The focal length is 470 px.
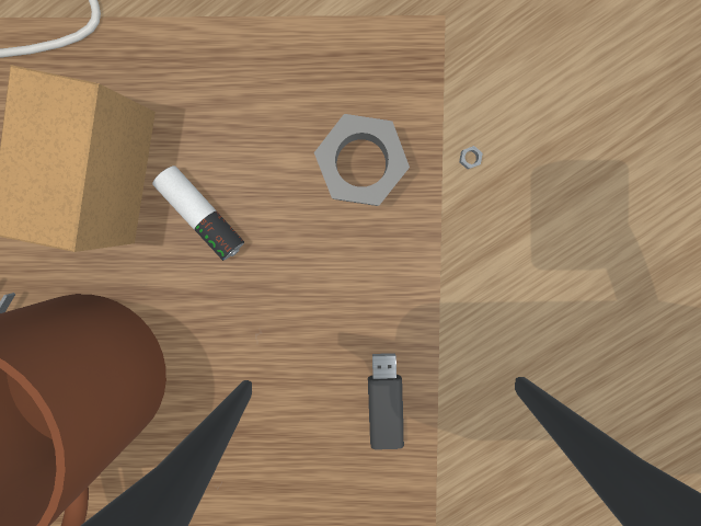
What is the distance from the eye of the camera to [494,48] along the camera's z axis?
0.757 feet

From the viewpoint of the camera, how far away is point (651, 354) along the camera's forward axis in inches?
9.69

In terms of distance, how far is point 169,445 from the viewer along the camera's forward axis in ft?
0.83

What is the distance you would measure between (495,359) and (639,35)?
174mm

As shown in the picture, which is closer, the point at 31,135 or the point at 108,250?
the point at 31,135

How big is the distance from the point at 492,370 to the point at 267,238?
136 mm

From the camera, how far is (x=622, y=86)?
23.2cm

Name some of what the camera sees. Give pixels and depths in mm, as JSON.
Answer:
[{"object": "nut", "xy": [371, 134], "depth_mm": 215}, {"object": "box", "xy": [71, 162], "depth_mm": 185}, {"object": "mug", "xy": [79, 397], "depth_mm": 176}, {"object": "plug", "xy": [386, 403], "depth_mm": 240}, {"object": "battery", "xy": [198, 213], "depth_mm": 226}]

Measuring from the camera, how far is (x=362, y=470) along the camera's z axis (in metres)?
0.25

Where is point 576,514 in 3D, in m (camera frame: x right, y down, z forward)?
(0.123, 0.136, 0.256)

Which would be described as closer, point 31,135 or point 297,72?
point 31,135

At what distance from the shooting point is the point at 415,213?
9.42 inches

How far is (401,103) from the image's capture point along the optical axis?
234mm

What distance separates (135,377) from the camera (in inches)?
8.51

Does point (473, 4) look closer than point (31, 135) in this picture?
No

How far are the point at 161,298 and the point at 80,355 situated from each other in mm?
60

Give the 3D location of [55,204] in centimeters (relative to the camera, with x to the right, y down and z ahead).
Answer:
(-11.7, -2.3, 18.7)

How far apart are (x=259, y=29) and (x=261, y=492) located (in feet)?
0.79
